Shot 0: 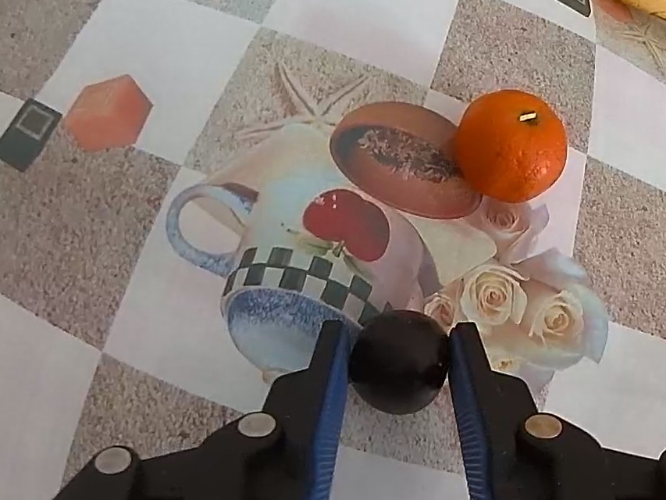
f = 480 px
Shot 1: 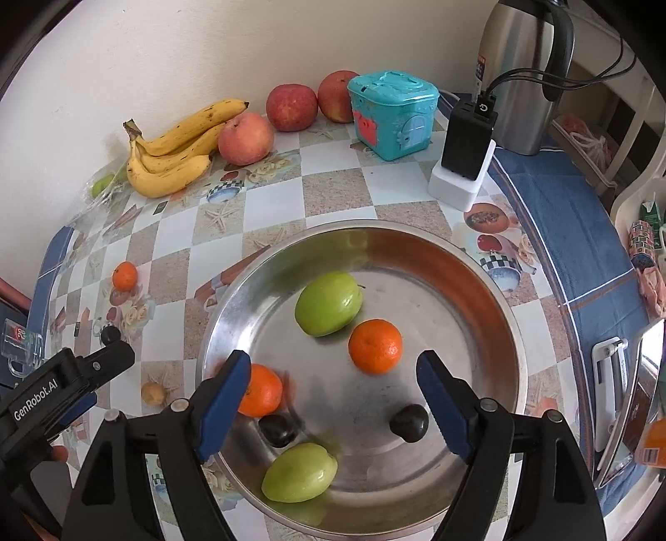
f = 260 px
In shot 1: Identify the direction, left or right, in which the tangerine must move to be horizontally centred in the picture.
Right.

